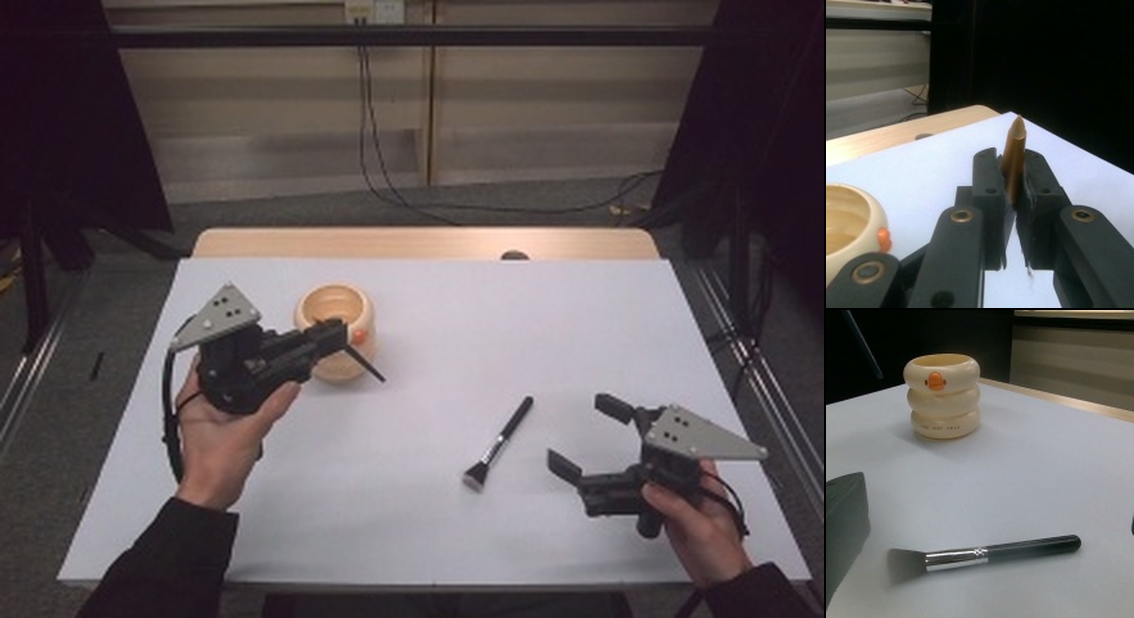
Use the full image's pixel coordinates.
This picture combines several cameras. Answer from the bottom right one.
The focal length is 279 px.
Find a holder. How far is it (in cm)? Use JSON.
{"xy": [944, 395], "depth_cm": 34.8}
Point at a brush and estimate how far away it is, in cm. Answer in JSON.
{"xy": [987, 555], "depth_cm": 20.3}
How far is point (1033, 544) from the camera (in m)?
0.209
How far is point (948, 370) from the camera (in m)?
0.333
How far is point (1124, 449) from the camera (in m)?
0.340
